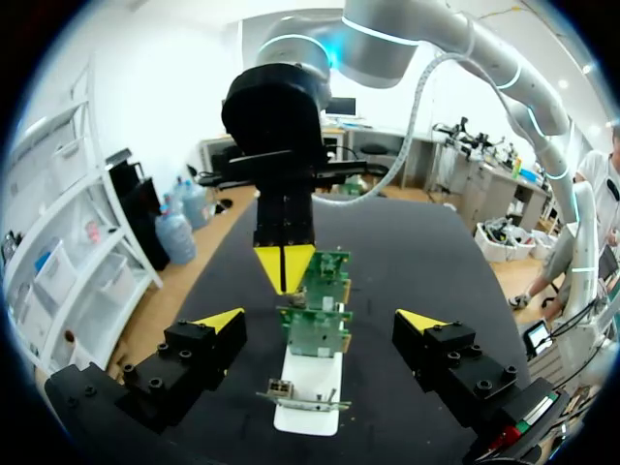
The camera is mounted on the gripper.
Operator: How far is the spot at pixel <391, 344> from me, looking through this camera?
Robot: about 27.1 centimeters
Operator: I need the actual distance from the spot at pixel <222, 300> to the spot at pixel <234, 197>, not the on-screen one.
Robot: about 225.3 centimeters
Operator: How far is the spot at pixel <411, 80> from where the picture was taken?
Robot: about 185.3 centimeters
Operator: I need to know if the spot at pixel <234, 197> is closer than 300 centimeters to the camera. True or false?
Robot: true
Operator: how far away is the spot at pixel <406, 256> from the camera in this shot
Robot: about 42.6 centimeters
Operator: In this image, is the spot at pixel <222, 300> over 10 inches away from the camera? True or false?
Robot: true
